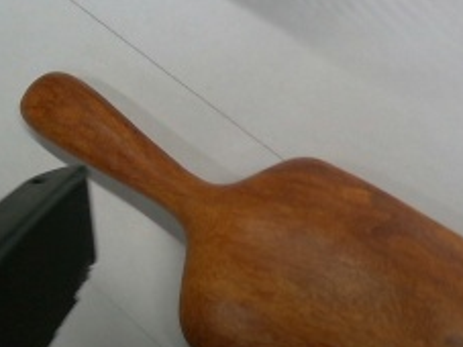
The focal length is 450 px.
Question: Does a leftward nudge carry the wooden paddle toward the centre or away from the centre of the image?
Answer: toward the centre

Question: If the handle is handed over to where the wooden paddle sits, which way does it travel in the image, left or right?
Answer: right

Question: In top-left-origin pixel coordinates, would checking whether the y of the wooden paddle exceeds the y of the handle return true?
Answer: yes

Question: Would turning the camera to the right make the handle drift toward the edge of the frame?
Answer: yes

